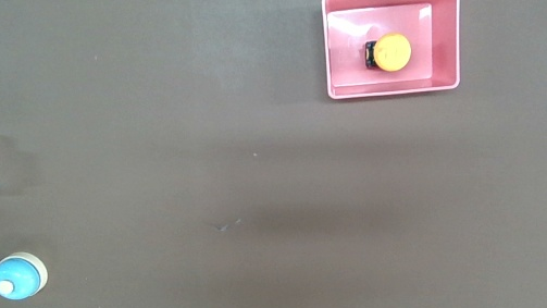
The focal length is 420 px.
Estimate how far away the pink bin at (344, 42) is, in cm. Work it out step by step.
Real size ≈ 15.1 cm
Edges: (325, 47), (458, 35)
Apparent size = √((458 - 325)² + (47 - 35)²) = 134 px
Distance = focal length · real size / apparent size = 420 · 15.1 / 134 = 47.3 cm
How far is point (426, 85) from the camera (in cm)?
50.2
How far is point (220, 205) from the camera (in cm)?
56.4
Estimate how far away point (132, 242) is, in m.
0.577
